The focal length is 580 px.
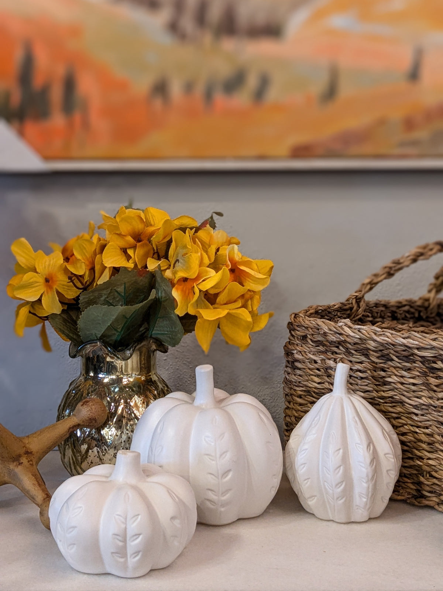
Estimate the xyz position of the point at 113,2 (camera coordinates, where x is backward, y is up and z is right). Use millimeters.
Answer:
(-928, 469, -173)

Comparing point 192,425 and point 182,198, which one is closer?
point 192,425

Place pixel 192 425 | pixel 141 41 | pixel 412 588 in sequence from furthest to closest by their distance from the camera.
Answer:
1. pixel 141 41
2. pixel 192 425
3. pixel 412 588

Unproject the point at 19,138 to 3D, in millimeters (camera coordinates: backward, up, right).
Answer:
(-942, 256, -328)

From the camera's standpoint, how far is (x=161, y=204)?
99 cm

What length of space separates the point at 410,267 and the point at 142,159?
511mm

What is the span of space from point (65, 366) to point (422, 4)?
2.79ft

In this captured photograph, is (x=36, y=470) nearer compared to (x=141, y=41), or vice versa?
(x=36, y=470)

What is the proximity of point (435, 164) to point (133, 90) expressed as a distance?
52cm

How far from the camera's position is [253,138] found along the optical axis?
969 millimetres

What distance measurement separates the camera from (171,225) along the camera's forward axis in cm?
73

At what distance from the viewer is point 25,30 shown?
928 mm

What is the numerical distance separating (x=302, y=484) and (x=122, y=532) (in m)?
0.23

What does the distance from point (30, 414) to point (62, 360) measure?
4.4 inches

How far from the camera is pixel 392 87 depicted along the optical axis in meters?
0.97

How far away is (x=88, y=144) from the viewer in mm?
953

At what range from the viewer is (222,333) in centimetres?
76

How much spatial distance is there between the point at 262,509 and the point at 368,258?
0.52 metres

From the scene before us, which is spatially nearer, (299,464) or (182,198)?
(299,464)

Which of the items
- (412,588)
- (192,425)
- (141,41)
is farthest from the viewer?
(141,41)

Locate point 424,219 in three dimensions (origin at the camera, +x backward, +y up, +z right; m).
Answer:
(-1.04, 0.14, 0.36)

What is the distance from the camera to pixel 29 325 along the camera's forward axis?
2.63 ft

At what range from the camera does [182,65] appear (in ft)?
3.10
